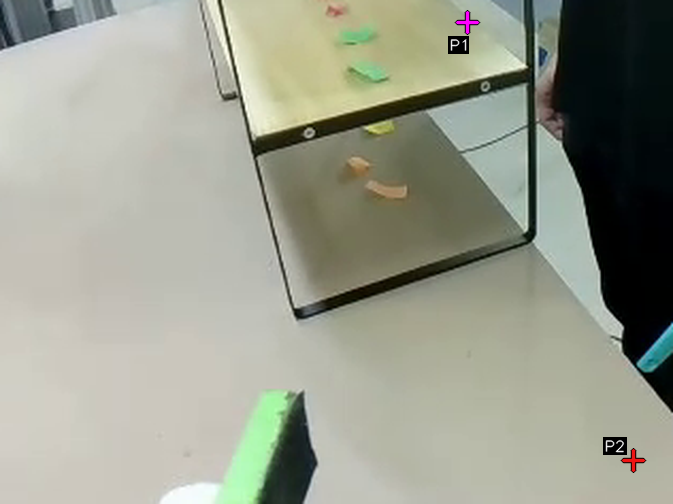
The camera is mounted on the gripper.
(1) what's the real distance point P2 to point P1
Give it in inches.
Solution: 14.3 inches
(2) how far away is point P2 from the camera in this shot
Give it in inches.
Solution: 17.4 inches
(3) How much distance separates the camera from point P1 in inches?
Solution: 23.5 inches
